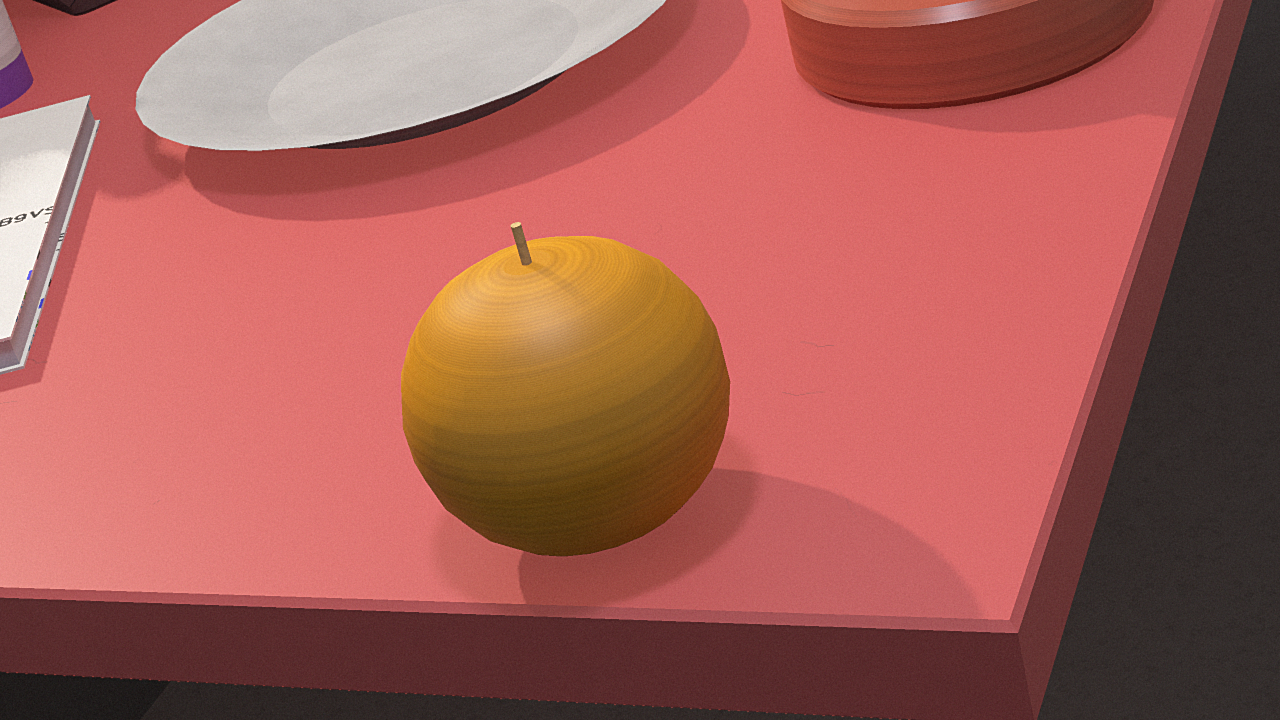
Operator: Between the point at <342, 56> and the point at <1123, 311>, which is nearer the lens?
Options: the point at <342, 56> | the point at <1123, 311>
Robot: the point at <1123, 311>
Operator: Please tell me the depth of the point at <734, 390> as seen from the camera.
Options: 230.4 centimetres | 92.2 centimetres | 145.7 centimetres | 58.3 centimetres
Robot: 58.3 centimetres
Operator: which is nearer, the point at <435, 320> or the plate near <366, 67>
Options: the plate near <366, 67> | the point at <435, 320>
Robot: the point at <435, 320>
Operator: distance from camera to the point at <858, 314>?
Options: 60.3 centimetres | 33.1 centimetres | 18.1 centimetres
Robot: 60.3 centimetres
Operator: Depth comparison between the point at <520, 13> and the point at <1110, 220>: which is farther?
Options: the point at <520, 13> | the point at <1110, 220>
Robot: the point at <520, 13>
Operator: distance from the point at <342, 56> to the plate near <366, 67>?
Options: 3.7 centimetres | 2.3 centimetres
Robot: 2.3 centimetres
